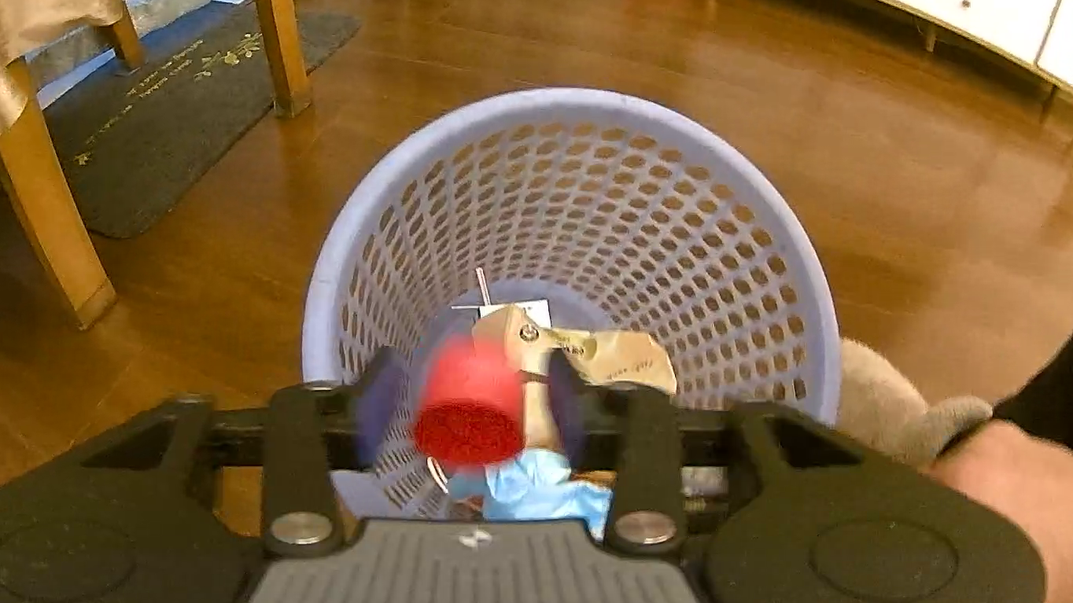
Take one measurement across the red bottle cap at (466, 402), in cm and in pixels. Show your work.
Actual size ≈ 2.6 cm
Opposite edges: (417, 403), (523, 401)
Size in pixels = √((523 − 417)² + (403 − 401)²) = 106 px
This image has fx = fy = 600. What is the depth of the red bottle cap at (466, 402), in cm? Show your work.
Distance from the camera = focal length × actual size ÷ size in pixels = 600 × 2.6 ÷ 106 = 14.7 cm
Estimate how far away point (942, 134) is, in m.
0.88
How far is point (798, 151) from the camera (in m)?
0.77
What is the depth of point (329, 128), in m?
0.73
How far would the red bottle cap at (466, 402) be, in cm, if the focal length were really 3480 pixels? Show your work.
Distance from the camera = focal length × actual size ÷ size in pixels = 3480 × 2.6 ÷ 106 = 85.4 cm
